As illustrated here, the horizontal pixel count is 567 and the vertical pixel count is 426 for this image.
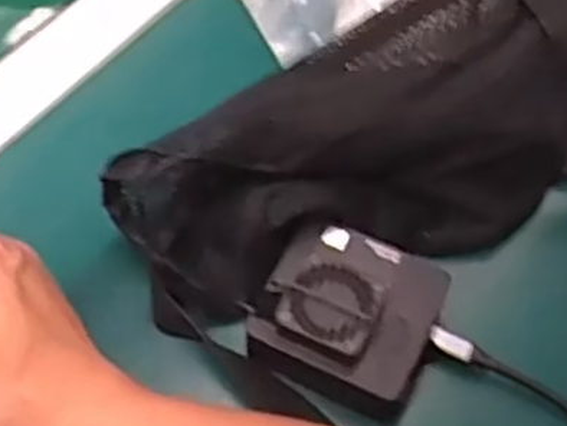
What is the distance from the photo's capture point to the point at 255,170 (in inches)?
16.61

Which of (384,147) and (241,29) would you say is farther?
(241,29)

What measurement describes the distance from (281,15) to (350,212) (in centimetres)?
15.7

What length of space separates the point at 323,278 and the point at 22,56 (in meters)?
0.235

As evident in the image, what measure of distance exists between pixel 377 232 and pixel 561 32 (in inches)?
5.10

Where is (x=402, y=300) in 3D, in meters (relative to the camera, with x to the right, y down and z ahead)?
(0.054, 0.040, 0.403)

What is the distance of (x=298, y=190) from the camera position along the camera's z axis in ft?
1.367

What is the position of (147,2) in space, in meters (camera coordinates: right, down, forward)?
(-0.081, -0.126, 0.535)

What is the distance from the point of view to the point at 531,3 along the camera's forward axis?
0.426m

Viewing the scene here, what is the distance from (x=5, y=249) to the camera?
14.56 inches

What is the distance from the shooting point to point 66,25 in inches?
20.72

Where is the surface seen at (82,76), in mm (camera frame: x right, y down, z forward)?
(-114, -77, 512)

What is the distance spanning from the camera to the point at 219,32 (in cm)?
53.2

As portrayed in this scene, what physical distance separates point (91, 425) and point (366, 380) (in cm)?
11.9

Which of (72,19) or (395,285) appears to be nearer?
(395,285)

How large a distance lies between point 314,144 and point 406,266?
71 mm

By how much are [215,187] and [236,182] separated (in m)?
0.011

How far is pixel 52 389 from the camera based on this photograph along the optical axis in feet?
1.139

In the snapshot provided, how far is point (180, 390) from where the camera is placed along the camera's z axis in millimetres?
431

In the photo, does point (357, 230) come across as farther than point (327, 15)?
No

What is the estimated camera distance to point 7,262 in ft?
1.201
